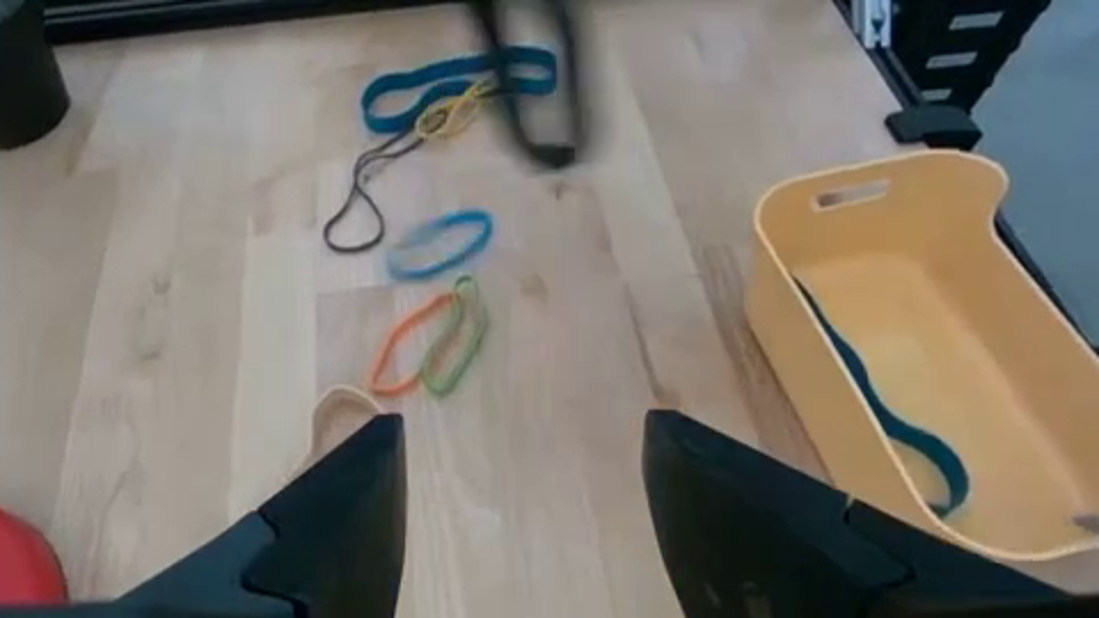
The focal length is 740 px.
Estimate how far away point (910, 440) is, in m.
0.383
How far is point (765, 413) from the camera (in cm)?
40.2
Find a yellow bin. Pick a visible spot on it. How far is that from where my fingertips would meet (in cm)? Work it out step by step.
Where the fingertips would meet: at (521, 435), depth ≈ 11.0 cm
Yellow bin: at (875, 230), depth ≈ 42.8 cm
Forward = object depth − fingertip depth = 42.8 − 11.0 = 31.8 cm
Right of the fingertips ≈ 23.6 cm
Down from the fingertips ≈ -6.3 cm
Distance = √(forward² + right² + down²) = √(31.8² + 23.6² + (-6.3)²) = 40.1 cm
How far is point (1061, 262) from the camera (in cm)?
142.0
